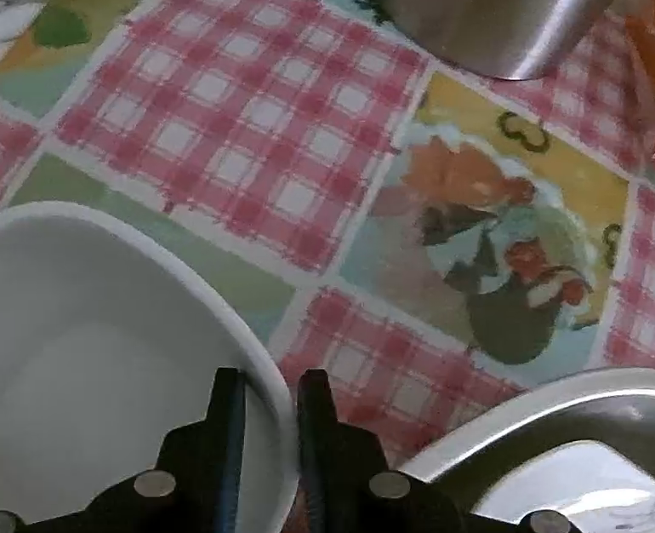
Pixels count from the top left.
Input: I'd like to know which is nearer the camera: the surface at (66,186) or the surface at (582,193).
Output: The surface at (66,186) sits closer.
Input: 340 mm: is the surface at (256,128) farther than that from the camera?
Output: No
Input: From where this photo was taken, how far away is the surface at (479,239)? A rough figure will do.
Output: Roughly 203 mm.
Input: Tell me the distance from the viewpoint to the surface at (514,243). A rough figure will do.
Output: The depth is 206 mm.
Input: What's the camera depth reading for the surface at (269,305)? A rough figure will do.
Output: It's about 181 mm away.
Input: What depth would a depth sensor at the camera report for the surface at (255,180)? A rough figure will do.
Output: 192 mm from the camera.
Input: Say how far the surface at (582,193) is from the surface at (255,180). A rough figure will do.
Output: ~148 mm
